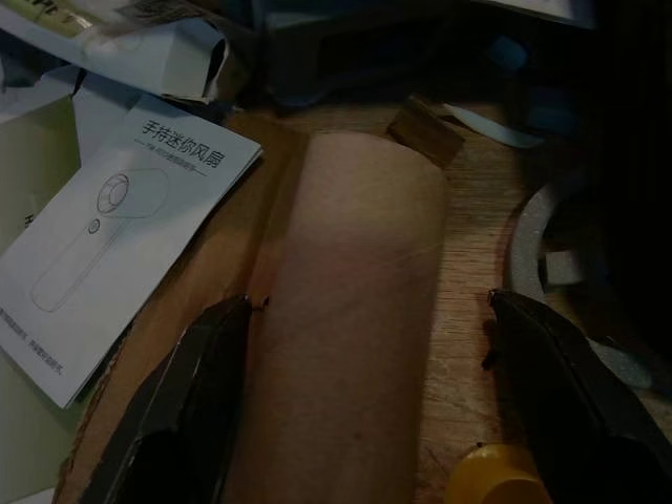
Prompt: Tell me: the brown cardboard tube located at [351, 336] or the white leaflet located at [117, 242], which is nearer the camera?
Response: the brown cardboard tube

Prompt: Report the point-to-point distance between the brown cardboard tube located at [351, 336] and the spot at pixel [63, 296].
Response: 0.079m

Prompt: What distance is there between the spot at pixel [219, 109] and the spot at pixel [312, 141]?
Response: 0.047m

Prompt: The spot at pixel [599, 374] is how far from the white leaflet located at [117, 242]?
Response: 0.118m

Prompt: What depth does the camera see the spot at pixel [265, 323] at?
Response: 0.097m

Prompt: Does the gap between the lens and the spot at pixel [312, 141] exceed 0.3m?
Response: nope

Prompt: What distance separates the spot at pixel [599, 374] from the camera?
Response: 0.073m

